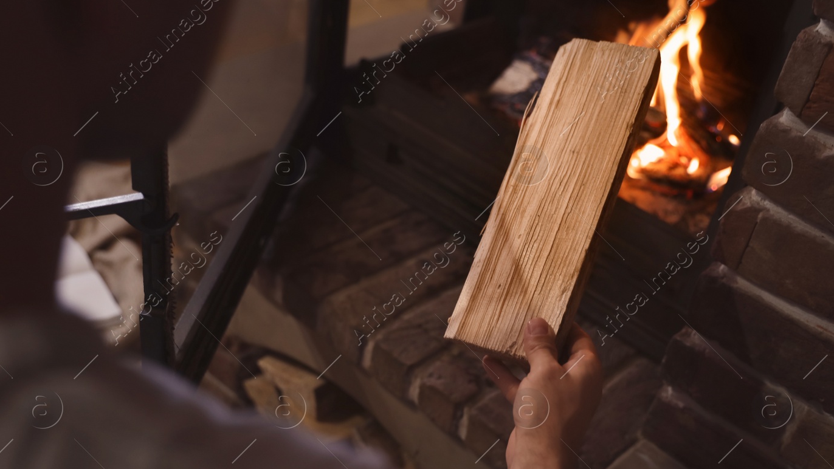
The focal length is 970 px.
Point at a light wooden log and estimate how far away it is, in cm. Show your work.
Pixel: (555, 194)
Endpoints: (488, 352), (619, 45)
Size in the image = sqrt((619 - 488)^2 + (352 - 45)^2) = 334 px
Physical size: about 25.0 cm
Distance = focal length * physical size / size in the image = 970 * 25.0 / 334 = 72.6 cm
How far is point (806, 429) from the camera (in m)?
0.83
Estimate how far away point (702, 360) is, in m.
0.88
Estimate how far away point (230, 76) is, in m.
1.10
